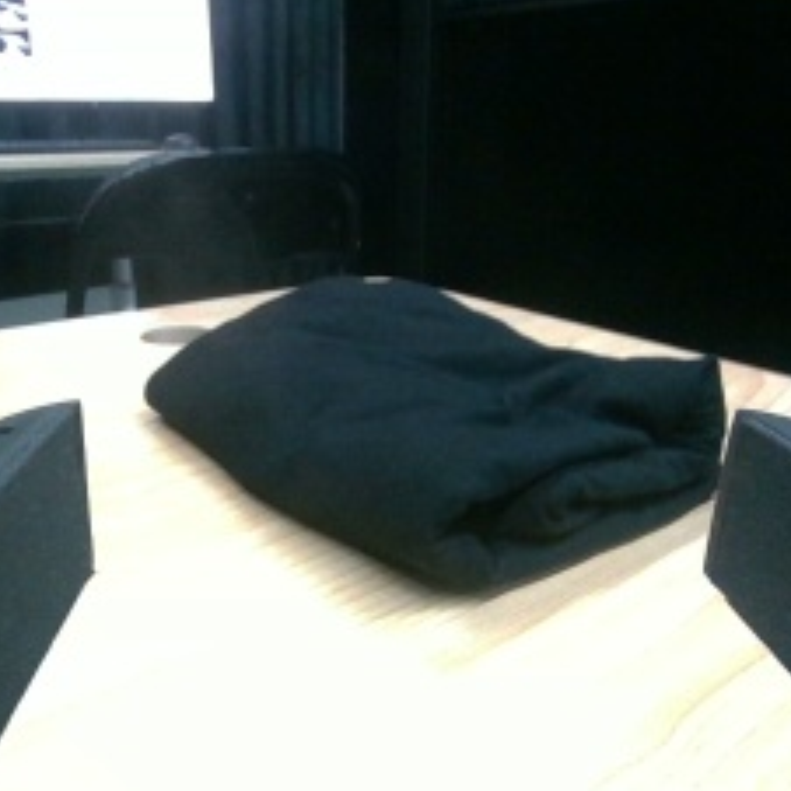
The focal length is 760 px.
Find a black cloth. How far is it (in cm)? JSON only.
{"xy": [477, 453], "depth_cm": 22.6}
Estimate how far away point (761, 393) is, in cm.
40.3
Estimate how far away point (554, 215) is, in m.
1.319
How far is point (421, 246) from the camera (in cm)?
151.6
